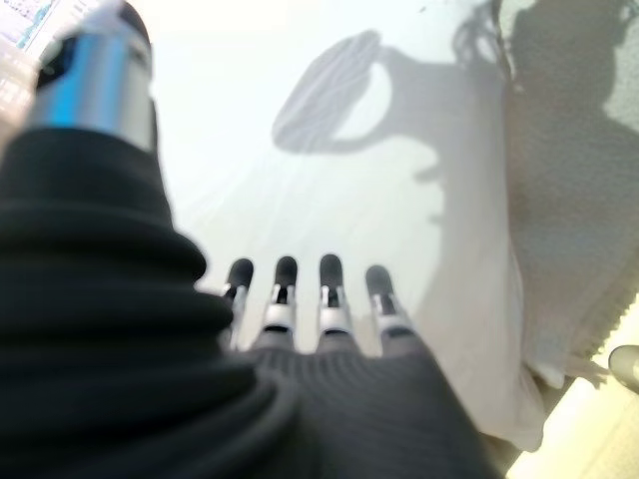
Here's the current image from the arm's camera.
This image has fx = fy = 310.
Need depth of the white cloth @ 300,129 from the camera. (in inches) about 14.2in
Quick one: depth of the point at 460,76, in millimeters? about 303mm
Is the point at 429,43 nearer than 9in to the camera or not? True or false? false
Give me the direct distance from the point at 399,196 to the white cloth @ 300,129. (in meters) about 0.149m
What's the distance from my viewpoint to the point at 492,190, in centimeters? about 25.9cm
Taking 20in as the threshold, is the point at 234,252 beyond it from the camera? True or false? false
